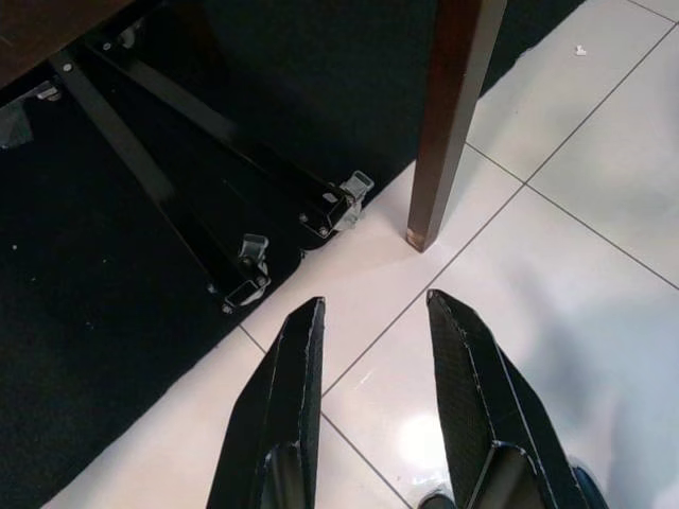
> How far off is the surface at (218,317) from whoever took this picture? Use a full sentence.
The camera's distance to the surface at (218,317) comes out to 0.737m.
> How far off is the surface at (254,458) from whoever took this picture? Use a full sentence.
The camera's distance to the surface at (254,458) comes out to 0.066m.
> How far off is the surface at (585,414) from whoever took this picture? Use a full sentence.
The camera's distance to the surface at (585,414) comes out to 0.650m.
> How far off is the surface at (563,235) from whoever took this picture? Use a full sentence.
The camera's distance to the surface at (563,235) comes out to 0.765m.
